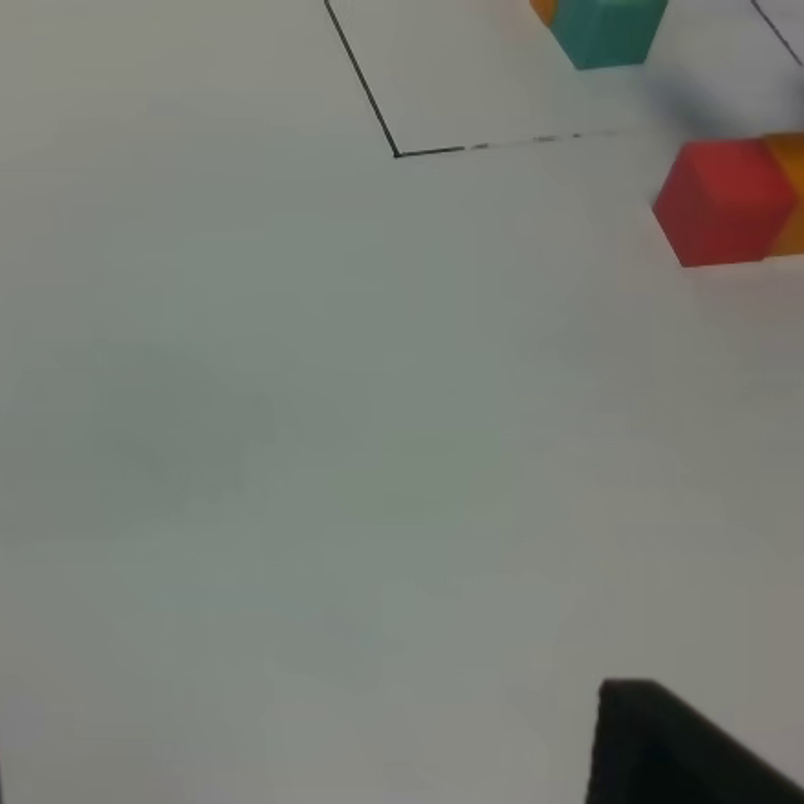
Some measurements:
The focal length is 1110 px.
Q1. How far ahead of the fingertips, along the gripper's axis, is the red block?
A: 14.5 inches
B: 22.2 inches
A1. A

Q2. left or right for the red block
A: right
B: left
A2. A

